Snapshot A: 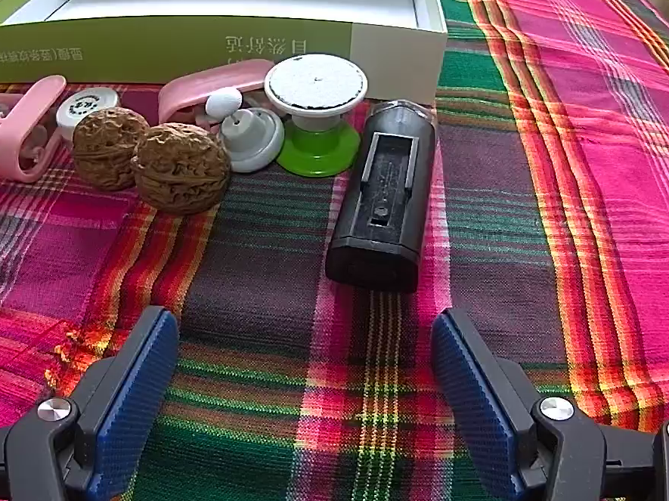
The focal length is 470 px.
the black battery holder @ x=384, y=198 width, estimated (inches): 0.9
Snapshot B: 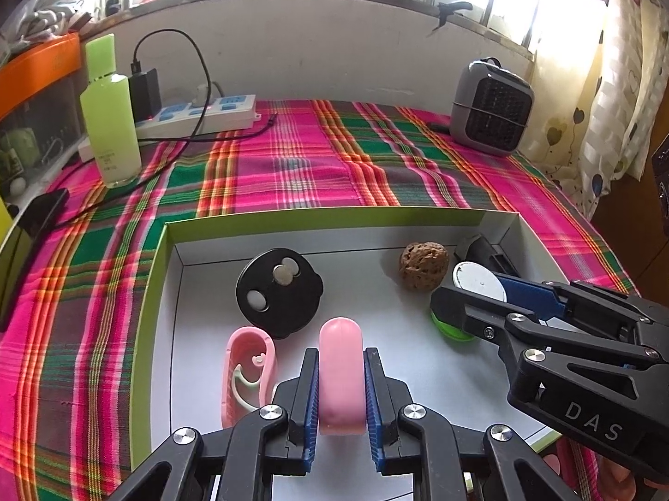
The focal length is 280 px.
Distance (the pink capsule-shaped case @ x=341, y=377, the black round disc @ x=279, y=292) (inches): 2.0
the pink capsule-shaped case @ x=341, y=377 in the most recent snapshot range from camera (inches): 4.0
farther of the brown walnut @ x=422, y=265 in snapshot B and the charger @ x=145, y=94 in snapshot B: charger
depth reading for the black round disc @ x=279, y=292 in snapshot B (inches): 5.1
